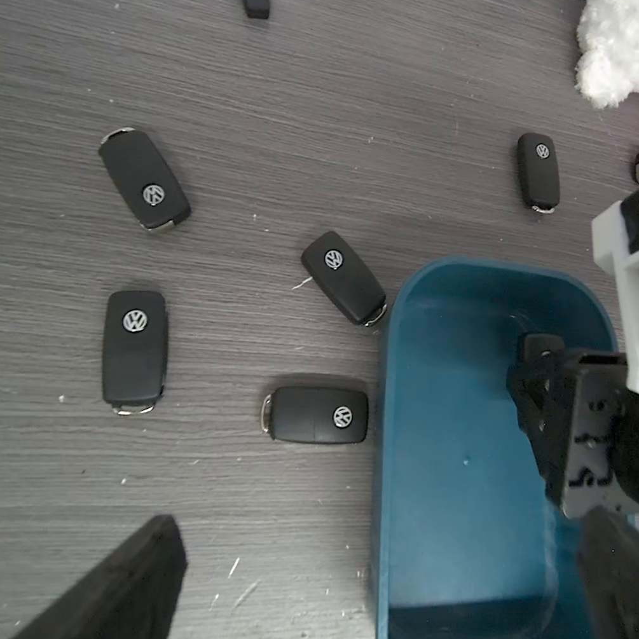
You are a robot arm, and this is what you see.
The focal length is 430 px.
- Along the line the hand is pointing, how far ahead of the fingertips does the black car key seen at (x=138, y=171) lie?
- 22.4 cm
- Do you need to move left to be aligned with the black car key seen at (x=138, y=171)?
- yes
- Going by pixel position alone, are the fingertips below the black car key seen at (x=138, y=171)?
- yes
